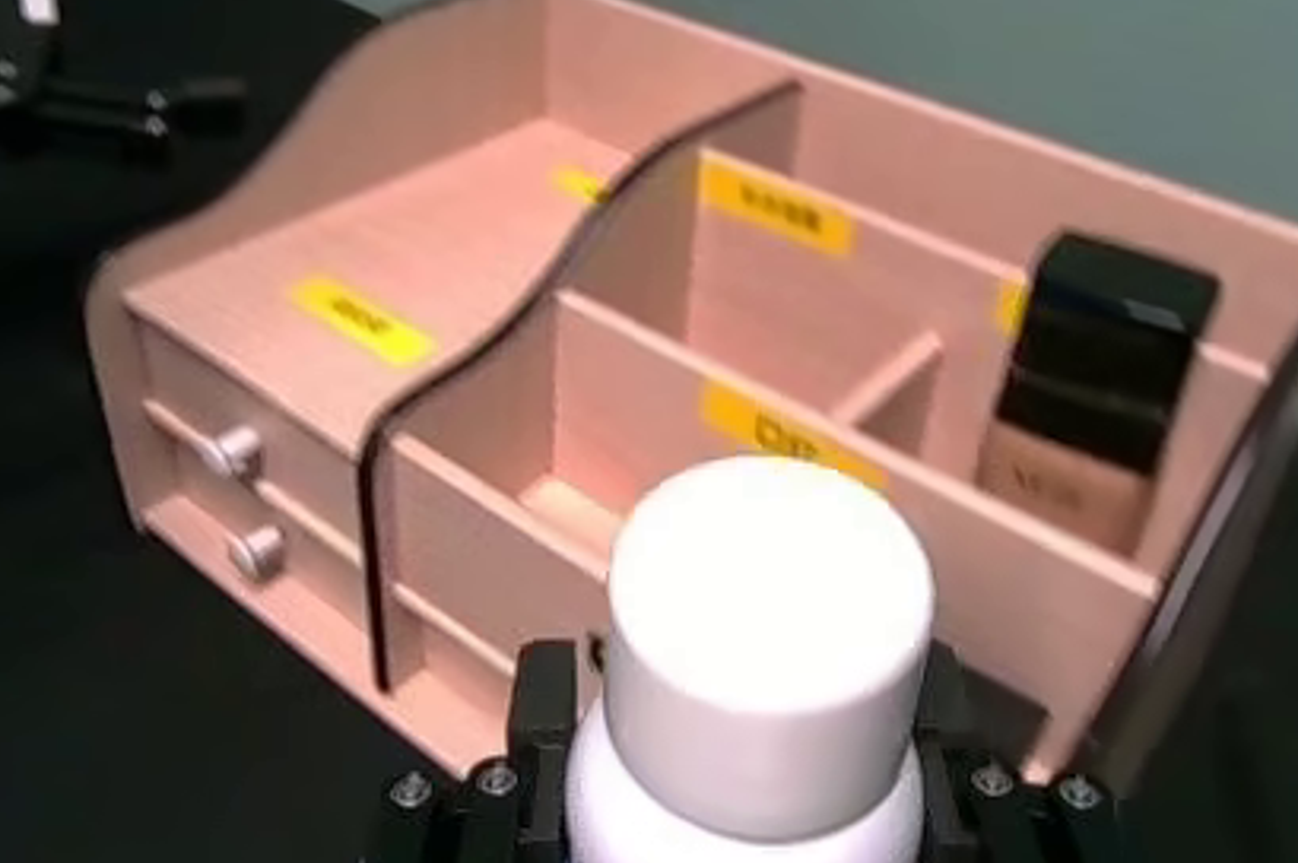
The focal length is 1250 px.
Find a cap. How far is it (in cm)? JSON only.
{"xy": [766, 579], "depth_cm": 12.9}
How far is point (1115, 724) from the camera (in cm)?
22.3
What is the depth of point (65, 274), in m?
0.504
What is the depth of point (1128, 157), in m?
0.493
